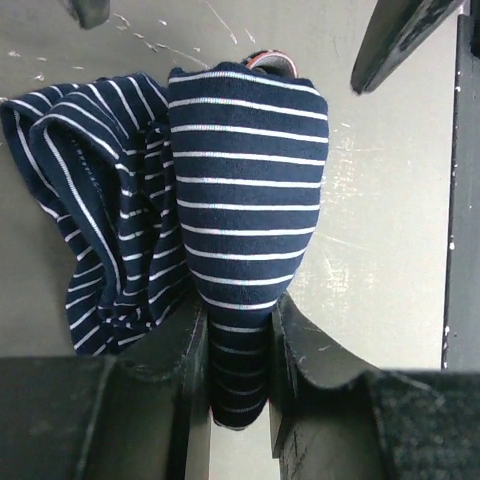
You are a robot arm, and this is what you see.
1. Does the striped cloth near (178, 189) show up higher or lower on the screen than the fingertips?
Higher.
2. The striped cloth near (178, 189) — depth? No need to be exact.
10 cm.
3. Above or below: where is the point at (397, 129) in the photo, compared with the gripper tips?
Above.
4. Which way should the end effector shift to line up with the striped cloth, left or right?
Left.
